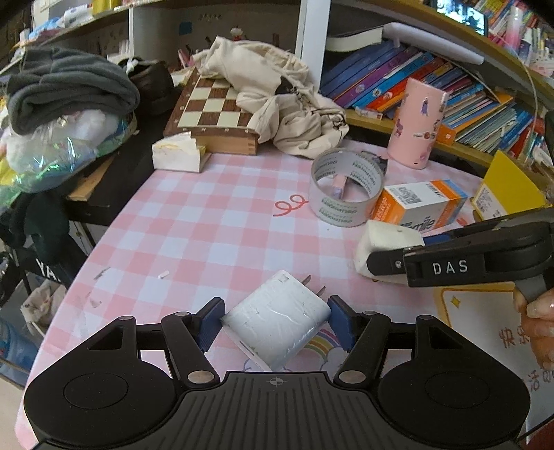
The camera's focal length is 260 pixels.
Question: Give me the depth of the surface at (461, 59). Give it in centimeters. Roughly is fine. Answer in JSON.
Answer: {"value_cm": 34}

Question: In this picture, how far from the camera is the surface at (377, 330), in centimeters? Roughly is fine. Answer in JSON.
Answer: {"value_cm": 9}

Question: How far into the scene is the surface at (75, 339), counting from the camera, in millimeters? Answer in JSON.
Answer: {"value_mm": 159}

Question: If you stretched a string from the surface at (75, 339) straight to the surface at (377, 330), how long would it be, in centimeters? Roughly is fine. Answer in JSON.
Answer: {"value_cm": 23}

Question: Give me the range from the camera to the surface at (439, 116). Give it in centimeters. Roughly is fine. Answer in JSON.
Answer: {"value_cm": 35}

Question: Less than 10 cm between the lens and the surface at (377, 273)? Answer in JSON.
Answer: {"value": false}

